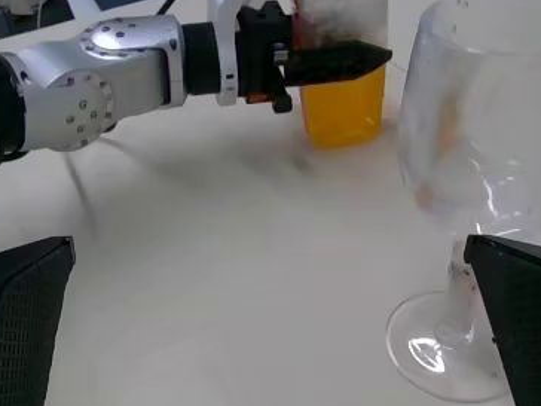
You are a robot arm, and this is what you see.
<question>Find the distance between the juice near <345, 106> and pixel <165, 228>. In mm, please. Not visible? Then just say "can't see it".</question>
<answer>152 millimetres</answer>
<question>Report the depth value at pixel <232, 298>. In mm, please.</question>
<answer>342 millimetres</answer>
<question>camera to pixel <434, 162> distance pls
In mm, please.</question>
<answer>215 millimetres</answer>
